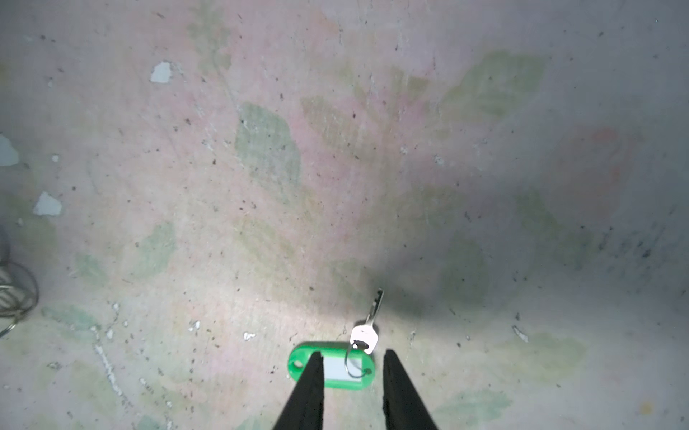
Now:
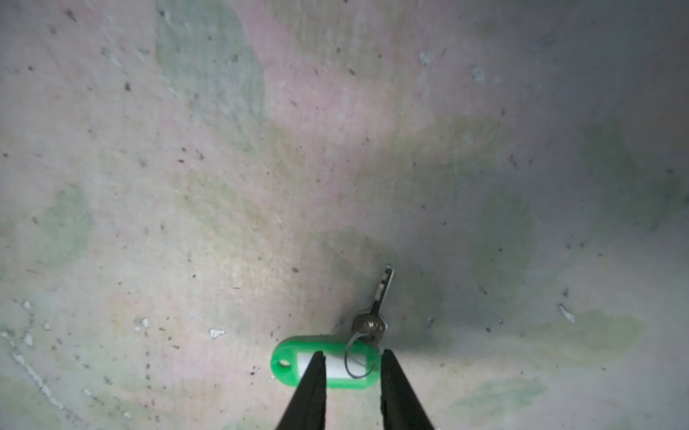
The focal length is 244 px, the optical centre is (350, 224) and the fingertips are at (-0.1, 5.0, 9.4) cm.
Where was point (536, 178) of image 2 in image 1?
[485, 228]
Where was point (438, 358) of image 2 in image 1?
[420, 367]
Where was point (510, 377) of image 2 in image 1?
[480, 389]
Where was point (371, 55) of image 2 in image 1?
[369, 148]
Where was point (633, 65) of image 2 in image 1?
[543, 157]
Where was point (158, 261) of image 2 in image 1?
[214, 277]
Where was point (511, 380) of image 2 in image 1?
[481, 392]
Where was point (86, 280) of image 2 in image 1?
[161, 289]
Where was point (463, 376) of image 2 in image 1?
[441, 385]
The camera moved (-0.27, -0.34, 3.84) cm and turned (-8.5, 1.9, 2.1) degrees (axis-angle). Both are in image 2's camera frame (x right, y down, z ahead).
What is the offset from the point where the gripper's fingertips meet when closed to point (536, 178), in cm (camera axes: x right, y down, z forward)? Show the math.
Match in image 1: (485, 228)
Lens distortion: small
With the camera's turn undone = (485, 228) rotated by (8.5, -1.9, -2.1) degrees = (475, 187)
Shift in x = 475 - 536 = -61 px
Pixels from centre = 475 - 350 = 125 px
Depth = (focal length · move right - pixels from centre · move ahead) / shift = (244 · (-0.27) - 125 · 3.84) / (-61) = (-65.88 - 480) / (-61) = -545.88 / (-61) = 8.9 cm
Right of the camera = (x - centre x) · depth / focal length = (536 - 350) · 8.9 / 244 = 6.8 cm
Down from the camera = (y - centre y) · depth / focal length = (178 - 224) · 8.9 / 244 = -1.7 cm
Offset = (right, down, depth) - fingertips = (6.8, -1.7, 8.9) - (-0.1, 5.0, 9.4) = (6.9, -6.7, -0.5) cm
Between the fingers? no
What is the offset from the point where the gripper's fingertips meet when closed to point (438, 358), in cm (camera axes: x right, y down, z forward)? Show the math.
Match in image 1: (420, 367)
Lens distortion: small
With the camera's turn undone = (420, 367) rotated by (8.5, -1.9, -2.1) degrees = (411, 319)
Shift in y = 319 - 358 = -39 px
Pixels from centre = 319 - 224 = 95 px
Depth = (focal length · move down - pixels from centre · move ahead) / shift = (244 · (-0.34) - 95 · 3.84) / (-39) = (-82.96 - 364.8) / (-39) = -447.76 / (-39) = 11.5 cm
Right of the camera ≈ 4.2 cm
Down from the camera ≈ 5.9 cm
Offset = (right, down, depth) - fingertips = (4.2, 5.9, 11.5) - (-0.1, 5.0, 9.4) = (4.3, 0.9, 2.1) cm
Between the fingers? maybe
